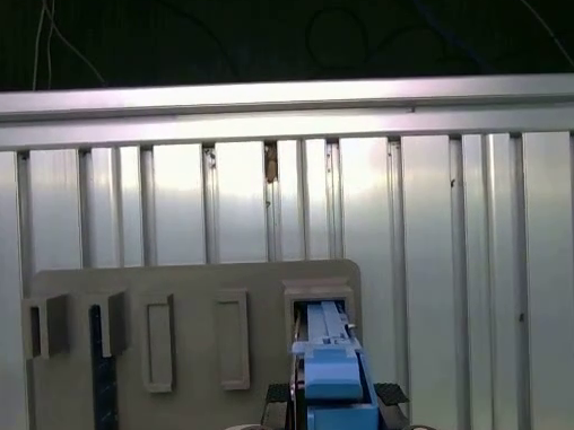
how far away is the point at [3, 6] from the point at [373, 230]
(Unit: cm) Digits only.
127.6

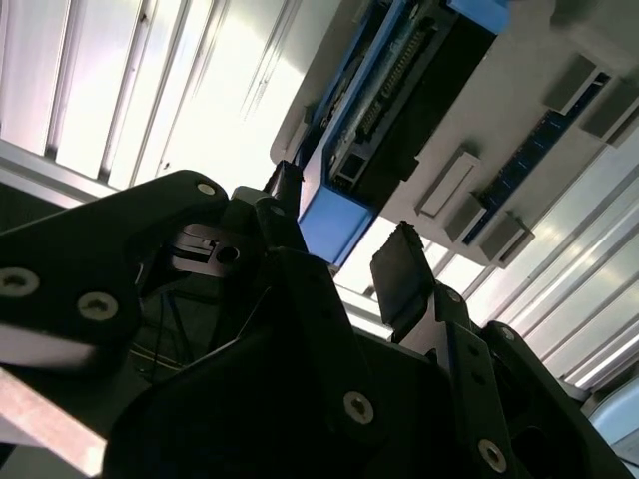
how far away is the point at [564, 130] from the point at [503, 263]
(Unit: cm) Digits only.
10.6

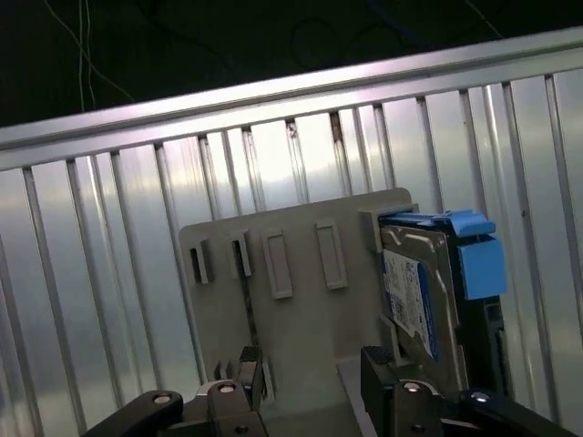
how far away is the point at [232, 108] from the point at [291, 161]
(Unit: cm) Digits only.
7.3

